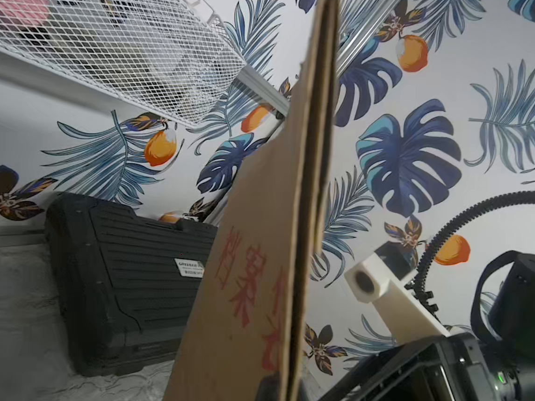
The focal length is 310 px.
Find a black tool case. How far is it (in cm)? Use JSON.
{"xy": [127, 296], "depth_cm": 44.6}
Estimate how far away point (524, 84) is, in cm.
67.4
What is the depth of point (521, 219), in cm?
67.0
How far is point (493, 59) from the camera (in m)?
0.698
